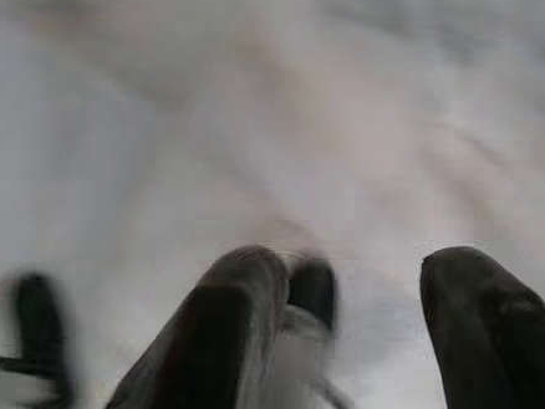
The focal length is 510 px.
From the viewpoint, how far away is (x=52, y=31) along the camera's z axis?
0.867 metres

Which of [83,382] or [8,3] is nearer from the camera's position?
[83,382]

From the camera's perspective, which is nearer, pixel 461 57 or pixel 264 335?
pixel 264 335

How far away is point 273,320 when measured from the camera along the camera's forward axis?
8.3 cm

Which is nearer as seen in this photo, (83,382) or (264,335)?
(264,335)

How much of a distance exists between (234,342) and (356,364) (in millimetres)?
566

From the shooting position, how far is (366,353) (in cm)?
59.2

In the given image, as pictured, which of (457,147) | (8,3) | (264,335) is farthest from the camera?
(8,3)

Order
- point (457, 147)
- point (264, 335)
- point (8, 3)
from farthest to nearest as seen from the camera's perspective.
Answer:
point (8, 3) → point (457, 147) → point (264, 335)

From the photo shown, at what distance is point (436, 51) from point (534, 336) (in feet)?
1.972

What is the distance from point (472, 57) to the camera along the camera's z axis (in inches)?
23.79

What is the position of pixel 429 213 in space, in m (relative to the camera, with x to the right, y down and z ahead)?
(0.191, 0.011, 0.590)

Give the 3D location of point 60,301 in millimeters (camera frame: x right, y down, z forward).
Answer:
(-268, 124, 654)

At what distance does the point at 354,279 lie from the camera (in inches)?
23.41

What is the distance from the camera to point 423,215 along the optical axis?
590mm

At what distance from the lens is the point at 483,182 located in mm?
593

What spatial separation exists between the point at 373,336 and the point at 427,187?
0.192 meters

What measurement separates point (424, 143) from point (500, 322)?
0.560 meters

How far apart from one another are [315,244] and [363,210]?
71 millimetres

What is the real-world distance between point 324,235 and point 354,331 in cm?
12.2

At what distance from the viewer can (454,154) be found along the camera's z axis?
59.4 centimetres

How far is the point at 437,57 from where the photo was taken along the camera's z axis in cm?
60.2

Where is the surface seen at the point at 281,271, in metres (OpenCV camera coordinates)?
(0.002, 0.013, 0.099)
